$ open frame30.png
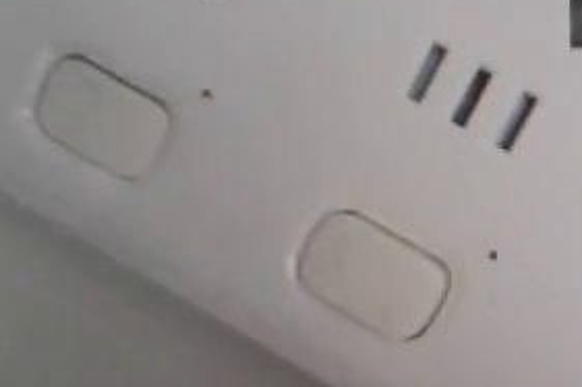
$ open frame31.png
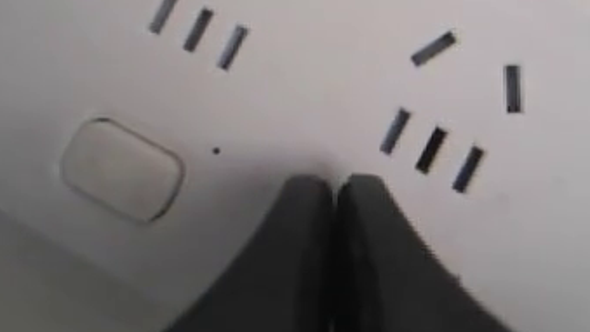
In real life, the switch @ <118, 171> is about 2 cm long.
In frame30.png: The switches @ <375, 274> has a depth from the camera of 13 cm.
